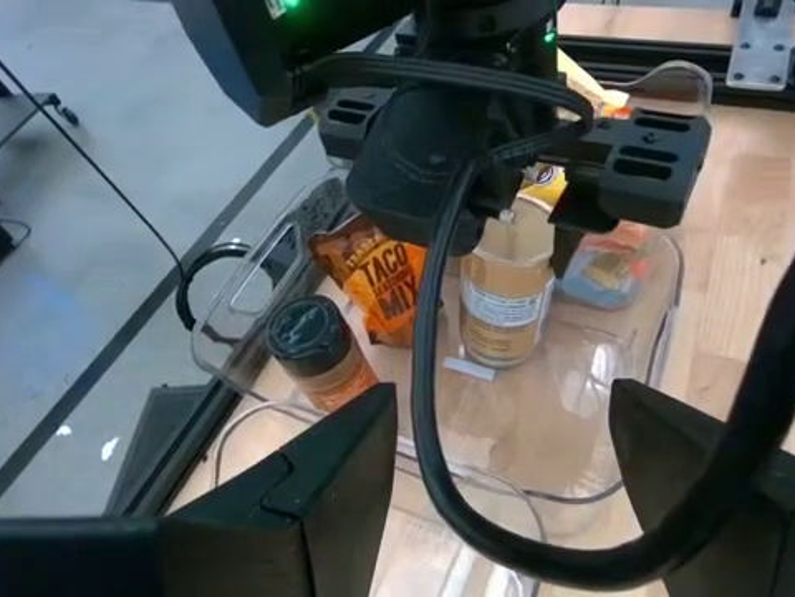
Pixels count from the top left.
[request] Listing the smaller dark-capped jar at x=310, y=345 and the spice jar at x=509, y=299 by position from left to right, someone accidentally reversed the order. Which ended up last, the smaller dark-capped jar at x=310, y=345 or the spice jar at x=509, y=299?
[reply] the smaller dark-capped jar
[request] Compared with the spice jar at x=509, y=299, which side edge of the frame is the smaller dark-capped jar at x=310, y=345 farther from, right or left?
[reply] right
